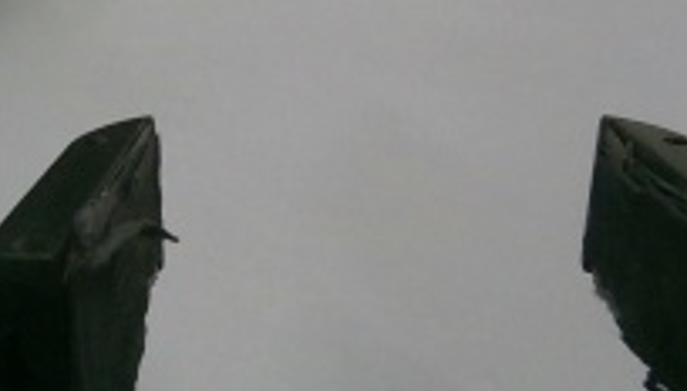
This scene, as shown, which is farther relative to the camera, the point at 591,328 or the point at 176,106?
the point at 176,106

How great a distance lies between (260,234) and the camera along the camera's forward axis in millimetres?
226

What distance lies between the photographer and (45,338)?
7.1 centimetres

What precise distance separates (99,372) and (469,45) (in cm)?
19.0

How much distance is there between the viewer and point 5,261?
6.8 cm

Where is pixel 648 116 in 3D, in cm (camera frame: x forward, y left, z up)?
(21.7, -8.9, 2.4)

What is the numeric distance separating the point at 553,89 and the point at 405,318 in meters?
0.085

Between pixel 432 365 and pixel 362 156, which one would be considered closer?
pixel 432 365

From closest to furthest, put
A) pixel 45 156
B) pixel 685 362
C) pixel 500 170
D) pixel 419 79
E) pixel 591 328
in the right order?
1. pixel 685 362
2. pixel 591 328
3. pixel 500 170
4. pixel 419 79
5. pixel 45 156

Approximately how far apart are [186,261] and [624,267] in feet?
0.515

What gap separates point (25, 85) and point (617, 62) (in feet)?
0.708

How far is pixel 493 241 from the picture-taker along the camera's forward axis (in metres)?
0.209

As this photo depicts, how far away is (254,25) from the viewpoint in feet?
0.875

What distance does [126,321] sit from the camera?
0.282 ft

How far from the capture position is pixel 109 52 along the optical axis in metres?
0.277

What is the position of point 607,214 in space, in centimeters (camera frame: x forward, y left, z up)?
(9.9, -3.5, -0.2)

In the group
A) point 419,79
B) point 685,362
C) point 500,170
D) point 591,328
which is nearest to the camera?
point 685,362

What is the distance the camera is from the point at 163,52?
271 mm

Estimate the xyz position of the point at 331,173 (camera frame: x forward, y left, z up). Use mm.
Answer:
(230, 4, 7)

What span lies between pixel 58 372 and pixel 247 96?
18.8 centimetres

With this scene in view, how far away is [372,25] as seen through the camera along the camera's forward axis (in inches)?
10.01

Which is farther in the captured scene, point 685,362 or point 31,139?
point 31,139

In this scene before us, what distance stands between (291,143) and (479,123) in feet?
0.198
